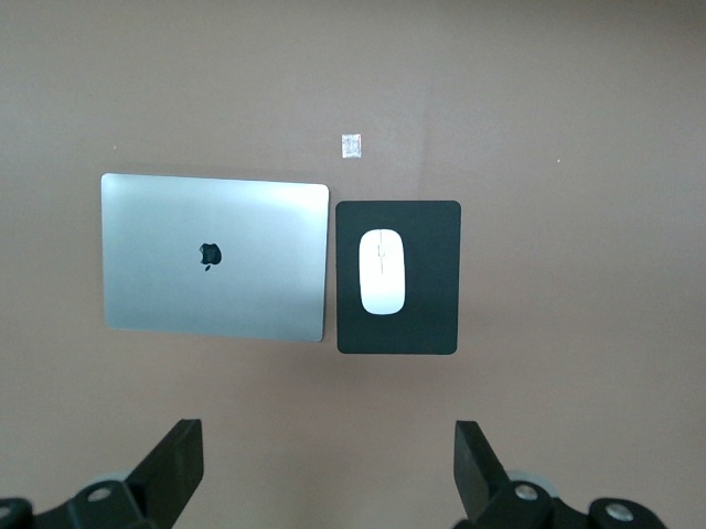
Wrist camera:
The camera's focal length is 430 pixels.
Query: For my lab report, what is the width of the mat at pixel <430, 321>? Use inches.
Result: About 6.3 inches
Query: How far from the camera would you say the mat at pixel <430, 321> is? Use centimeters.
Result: About 57.7 centimeters
